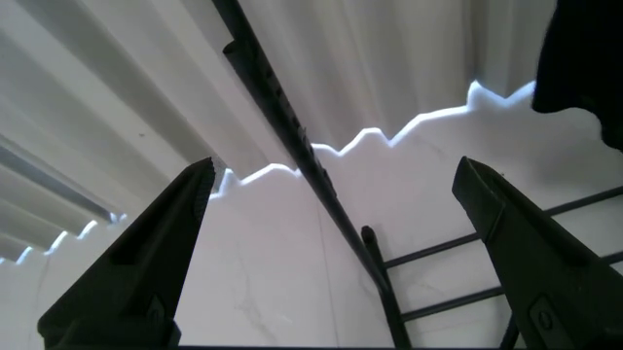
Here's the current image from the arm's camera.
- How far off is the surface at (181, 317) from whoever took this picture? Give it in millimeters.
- 955 mm
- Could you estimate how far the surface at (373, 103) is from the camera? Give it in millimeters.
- 906 mm
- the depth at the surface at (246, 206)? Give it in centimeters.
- 111.3 cm
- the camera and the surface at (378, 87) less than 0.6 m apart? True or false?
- false
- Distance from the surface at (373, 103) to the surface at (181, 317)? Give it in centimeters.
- 85.5 cm
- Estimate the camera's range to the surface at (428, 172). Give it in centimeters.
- 95.9 cm
